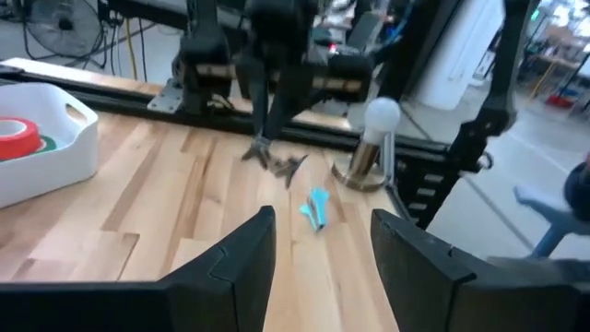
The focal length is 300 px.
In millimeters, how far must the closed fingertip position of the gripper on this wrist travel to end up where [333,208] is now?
363

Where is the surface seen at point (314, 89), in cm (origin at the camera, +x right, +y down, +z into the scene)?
(1.8, -8.2, 31.0)

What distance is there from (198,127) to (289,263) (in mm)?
341

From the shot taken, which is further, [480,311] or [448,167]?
[448,167]

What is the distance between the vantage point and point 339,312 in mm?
324

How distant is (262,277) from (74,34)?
3496 millimetres

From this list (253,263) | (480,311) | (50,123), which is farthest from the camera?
(50,123)

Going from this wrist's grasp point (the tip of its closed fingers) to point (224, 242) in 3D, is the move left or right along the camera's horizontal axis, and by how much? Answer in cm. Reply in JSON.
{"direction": "left", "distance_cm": 2.9}

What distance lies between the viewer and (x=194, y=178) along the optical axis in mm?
447

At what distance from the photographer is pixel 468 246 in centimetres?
176.4

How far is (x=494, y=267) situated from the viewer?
0.211 feet

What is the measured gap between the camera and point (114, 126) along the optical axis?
50.7 centimetres

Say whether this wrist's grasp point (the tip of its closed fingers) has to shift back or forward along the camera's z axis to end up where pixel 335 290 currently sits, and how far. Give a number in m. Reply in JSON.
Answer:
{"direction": "forward", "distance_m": 0.234}

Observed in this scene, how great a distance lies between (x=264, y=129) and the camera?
0.314 meters

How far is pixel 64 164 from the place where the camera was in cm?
35.1

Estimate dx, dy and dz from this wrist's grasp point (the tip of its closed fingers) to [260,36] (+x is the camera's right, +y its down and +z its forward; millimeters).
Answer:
(-45, -145, 172)

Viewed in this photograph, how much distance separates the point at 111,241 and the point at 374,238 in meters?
0.326

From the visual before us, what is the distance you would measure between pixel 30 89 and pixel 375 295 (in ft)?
1.710

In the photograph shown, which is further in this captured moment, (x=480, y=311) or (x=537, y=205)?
(x=537, y=205)

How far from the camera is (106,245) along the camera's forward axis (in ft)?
1.041

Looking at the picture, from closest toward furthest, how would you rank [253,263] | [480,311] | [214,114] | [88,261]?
[480,311]
[253,263]
[88,261]
[214,114]

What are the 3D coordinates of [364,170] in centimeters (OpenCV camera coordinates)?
(12.0, 0.2, 53.6)

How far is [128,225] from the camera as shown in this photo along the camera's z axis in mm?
346

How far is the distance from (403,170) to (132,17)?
2.747 feet

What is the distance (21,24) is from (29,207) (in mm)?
3541

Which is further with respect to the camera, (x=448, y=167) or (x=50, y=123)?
(x=448, y=167)

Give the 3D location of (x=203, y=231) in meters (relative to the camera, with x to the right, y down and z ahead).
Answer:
(-0.116, 0.077, 0.367)
